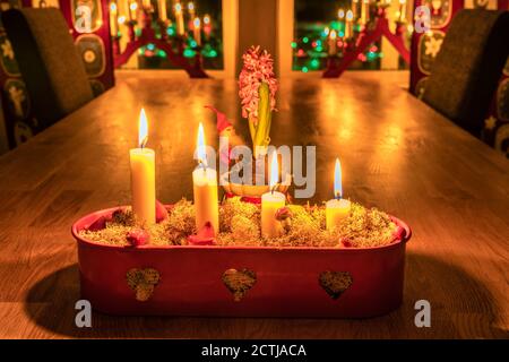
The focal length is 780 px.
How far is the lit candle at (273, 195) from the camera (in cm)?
90.0
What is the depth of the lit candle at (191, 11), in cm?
423.4
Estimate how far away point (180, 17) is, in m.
3.771
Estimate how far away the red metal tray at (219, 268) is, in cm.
84.2
